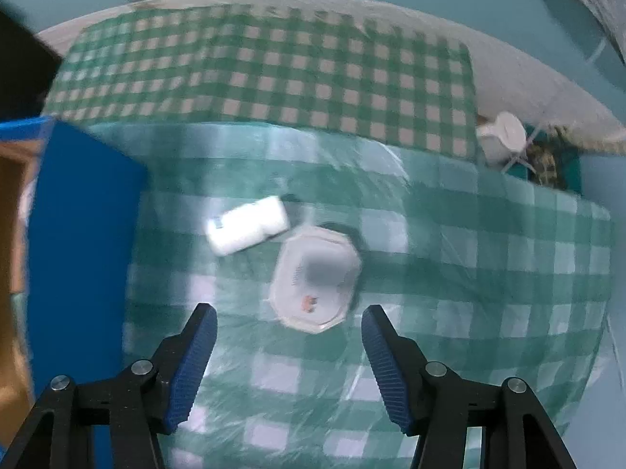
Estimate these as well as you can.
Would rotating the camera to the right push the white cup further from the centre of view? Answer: no
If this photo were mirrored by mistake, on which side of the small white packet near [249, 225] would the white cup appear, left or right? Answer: left
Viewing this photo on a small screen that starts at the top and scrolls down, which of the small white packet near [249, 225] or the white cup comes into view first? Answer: the white cup
